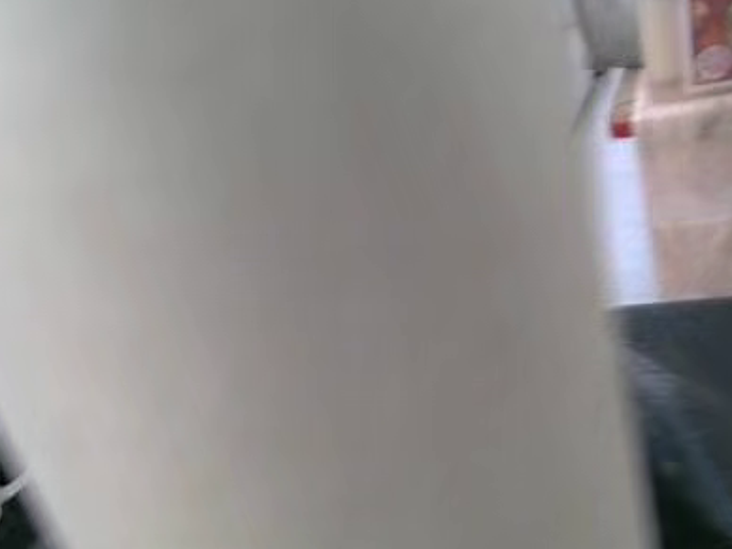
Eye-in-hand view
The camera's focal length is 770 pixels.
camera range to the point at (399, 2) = 0.049 metres.
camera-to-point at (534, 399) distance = 0.056 metres.
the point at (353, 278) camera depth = 0.054 metres.
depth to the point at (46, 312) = 0.054 metres.
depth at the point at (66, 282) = 0.053 metres.
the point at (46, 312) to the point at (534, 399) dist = 0.036 metres.
